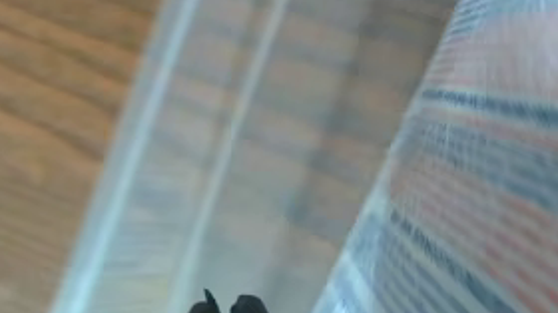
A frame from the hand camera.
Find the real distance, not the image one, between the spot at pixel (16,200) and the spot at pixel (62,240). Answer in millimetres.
Roughly 23 millimetres in a straight line.
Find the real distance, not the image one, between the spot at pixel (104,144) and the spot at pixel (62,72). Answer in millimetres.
Roughly 30 millimetres in a straight line.
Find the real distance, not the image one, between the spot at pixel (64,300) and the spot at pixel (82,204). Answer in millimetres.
Roughly 32 millimetres in a straight line.
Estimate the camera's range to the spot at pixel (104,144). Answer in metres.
About 0.209 metres from the camera.
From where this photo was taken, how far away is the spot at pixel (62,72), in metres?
About 0.214 metres from the camera.
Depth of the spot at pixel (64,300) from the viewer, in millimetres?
I'd estimate 211 millimetres.
